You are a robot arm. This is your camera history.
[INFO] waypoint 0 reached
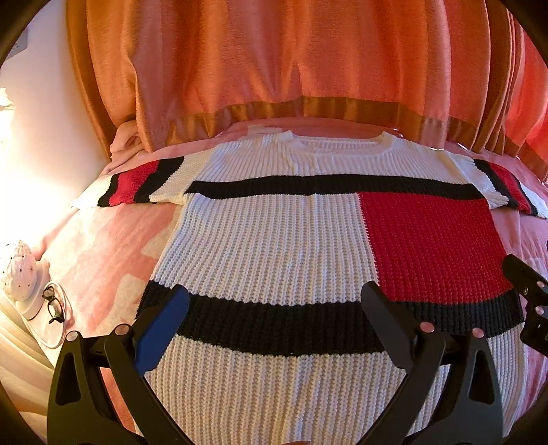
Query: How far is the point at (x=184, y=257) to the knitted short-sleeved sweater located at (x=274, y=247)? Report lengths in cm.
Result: Roughly 9.5 centimetres.
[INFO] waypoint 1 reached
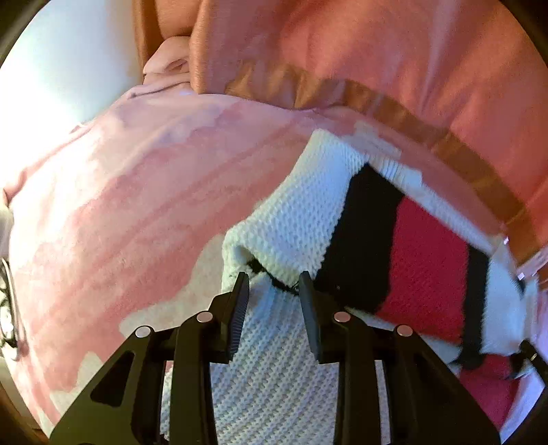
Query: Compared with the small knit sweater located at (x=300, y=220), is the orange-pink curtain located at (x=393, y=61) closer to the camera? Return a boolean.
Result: False
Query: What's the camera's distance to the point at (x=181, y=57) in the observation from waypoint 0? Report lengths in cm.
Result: Roughly 30.6 centimetres.
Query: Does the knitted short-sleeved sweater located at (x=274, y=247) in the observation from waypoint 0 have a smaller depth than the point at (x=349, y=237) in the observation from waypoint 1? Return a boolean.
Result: False
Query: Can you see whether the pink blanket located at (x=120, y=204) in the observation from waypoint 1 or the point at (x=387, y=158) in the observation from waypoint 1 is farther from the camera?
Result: The point at (x=387, y=158) in the observation from waypoint 1.
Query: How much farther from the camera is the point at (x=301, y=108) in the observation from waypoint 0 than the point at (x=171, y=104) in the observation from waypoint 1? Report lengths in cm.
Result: 16.6 centimetres.
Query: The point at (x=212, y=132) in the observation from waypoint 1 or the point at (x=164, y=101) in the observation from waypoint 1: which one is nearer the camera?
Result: The point at (x=212, y=132) in the observation from waypoint 1.
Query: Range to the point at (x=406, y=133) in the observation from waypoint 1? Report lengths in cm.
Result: Roughly 25.5 centimetres.
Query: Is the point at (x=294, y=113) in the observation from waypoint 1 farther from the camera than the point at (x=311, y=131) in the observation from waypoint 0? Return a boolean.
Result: False
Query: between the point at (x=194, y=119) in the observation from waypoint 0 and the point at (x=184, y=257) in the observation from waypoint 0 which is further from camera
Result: The point at (x=194, y=119) in the observation from waypoint 0.
